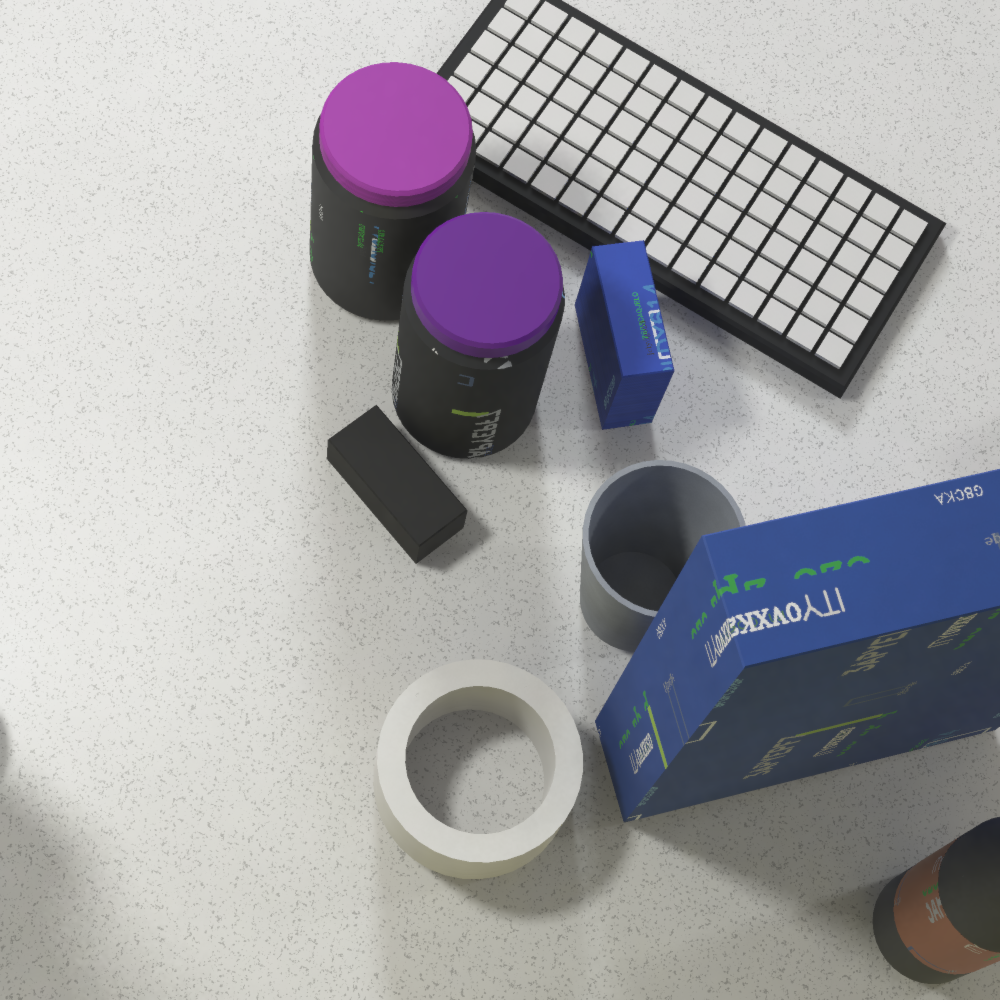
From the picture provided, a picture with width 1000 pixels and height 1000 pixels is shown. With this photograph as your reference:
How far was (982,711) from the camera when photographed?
1046 mm

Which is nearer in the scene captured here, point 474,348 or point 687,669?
point 687,669

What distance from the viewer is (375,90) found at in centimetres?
104.8

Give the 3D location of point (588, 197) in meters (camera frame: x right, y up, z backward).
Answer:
(0.051, 0.175, -1.187)

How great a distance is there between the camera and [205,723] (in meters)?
1.076

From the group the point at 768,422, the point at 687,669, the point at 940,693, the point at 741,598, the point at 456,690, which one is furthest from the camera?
the point at 768,422

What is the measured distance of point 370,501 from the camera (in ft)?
3.651

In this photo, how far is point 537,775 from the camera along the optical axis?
3.555ft

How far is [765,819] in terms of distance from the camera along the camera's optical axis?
1.087m

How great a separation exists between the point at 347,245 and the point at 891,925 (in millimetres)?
450

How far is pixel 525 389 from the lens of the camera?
1.068 m

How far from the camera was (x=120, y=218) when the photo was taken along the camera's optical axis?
46.13 inches

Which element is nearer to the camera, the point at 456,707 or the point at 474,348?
the point at 474,348

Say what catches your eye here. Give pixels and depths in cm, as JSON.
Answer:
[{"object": "box", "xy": [813, 648], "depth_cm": 80.3}]

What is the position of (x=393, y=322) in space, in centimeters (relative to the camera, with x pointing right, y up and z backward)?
(-6.0, 10.1, -116.6)

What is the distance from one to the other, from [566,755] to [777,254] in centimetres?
33.3

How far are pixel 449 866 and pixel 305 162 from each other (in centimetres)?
42.2

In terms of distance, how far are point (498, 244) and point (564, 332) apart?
0.158 meters
